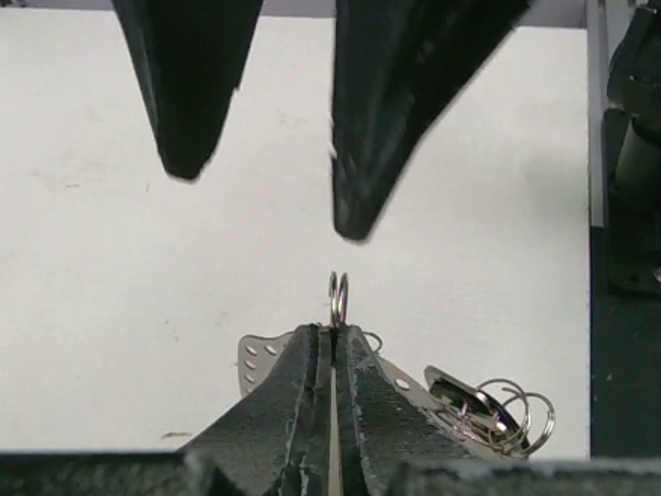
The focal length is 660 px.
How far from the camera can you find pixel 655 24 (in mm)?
374

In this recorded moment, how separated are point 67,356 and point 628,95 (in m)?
0.392

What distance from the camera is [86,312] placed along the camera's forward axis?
17.76 inches

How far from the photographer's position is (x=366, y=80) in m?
0.123

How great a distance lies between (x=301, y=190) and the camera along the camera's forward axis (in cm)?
51.4

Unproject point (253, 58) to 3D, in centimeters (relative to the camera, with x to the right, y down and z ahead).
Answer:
(-7.7, -18.9, 65.7)

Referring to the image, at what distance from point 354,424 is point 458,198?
418 mm

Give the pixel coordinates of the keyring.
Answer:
(339, 296)

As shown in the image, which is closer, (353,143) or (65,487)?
(65,487)

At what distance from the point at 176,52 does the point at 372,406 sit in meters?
0.100

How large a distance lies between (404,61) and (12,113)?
2.008 ft

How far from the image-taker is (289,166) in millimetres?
537

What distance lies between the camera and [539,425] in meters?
0.360

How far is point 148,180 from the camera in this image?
1.781 feet

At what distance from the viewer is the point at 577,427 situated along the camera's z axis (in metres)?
0.357

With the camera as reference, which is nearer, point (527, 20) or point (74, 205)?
point (74, 205)

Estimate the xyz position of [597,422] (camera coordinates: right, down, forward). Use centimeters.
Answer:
(14.8, 9.7, 35.7)

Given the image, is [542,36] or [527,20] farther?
[527,20]
